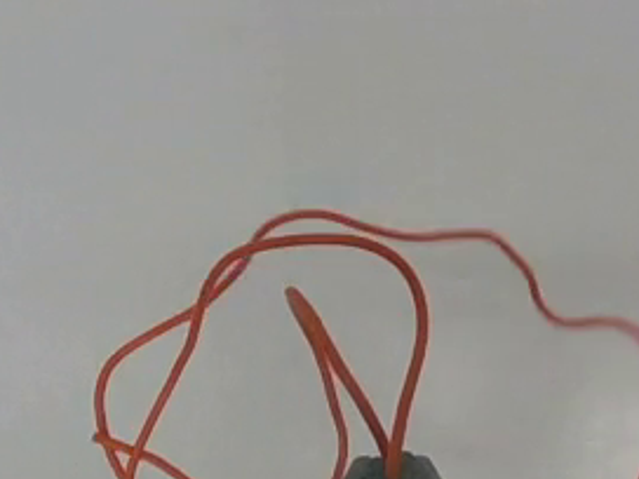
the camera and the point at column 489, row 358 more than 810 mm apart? no
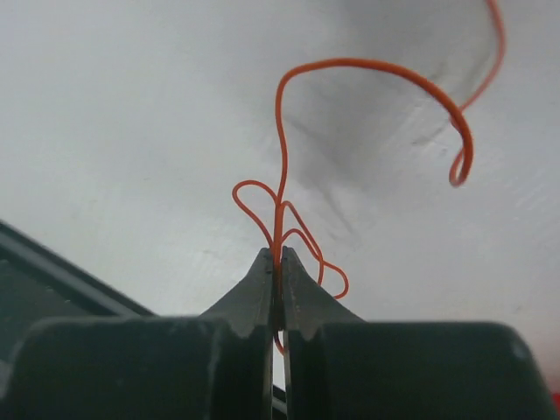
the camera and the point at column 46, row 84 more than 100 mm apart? yes
